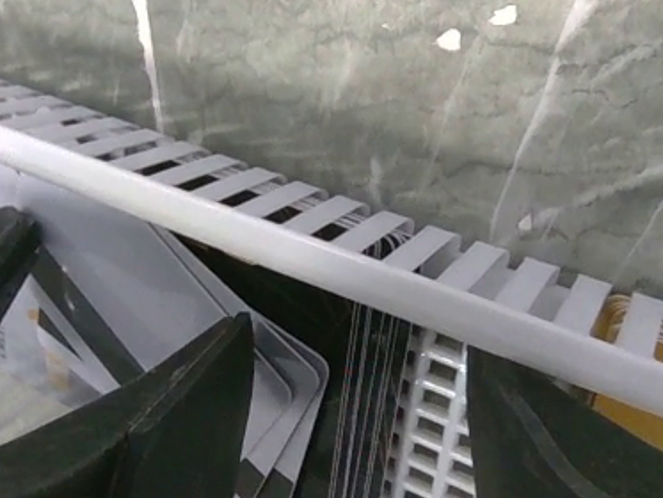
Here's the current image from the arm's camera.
quick check: the surface at (x=267, y=173) or the surface at (x=471, y=75) closer to cam? -> the surface at (x=471, y=75)
which is deeper the surface at (x=319, y=372) or the surface at (x=562, y=239) -> the surface at (x=319, y=372)
What's the distance from my viewpoint to the surface at (x=226, y=338)? -> 130 mm
is the surface at (x=573, y=41) closer than 300 mm to the camera
Write 1 for yes and 0 for no. -> 1
What's the depth to the surface at (x=516, y=57)? -> 129 mm
